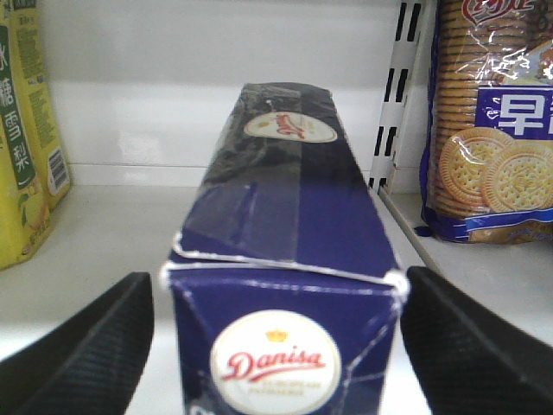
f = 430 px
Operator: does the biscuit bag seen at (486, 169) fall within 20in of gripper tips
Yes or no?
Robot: yes
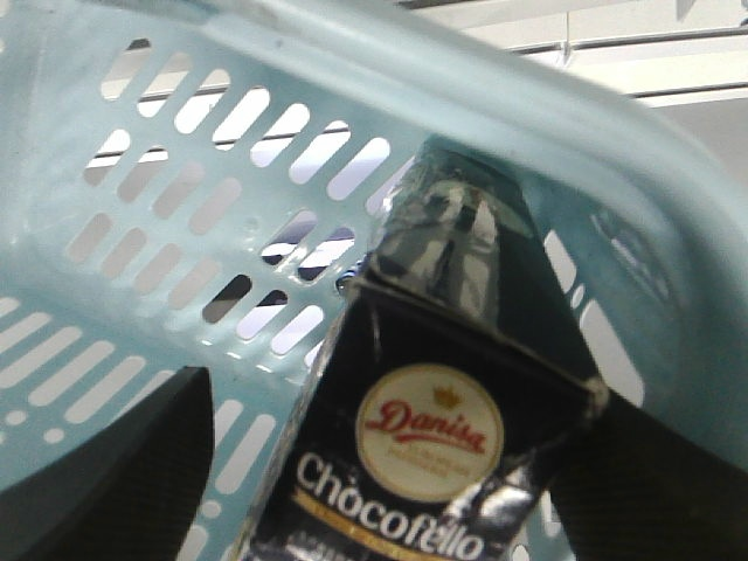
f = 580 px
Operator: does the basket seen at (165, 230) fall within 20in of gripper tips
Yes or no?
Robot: yes
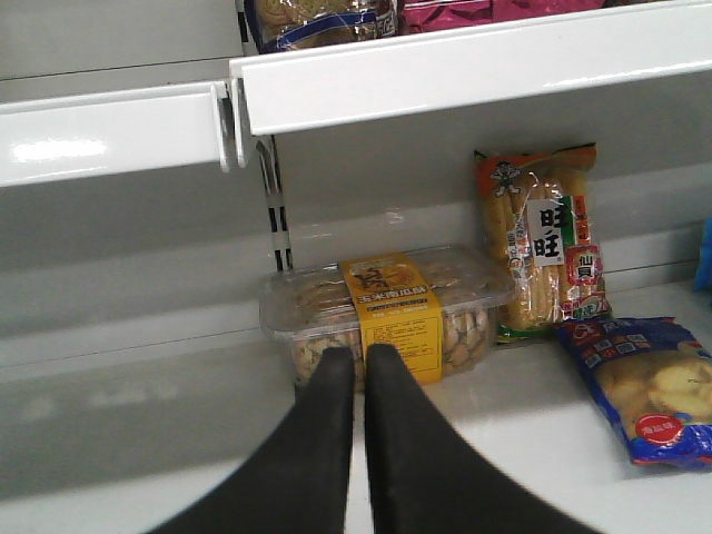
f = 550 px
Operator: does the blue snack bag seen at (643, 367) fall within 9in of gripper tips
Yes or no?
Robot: no
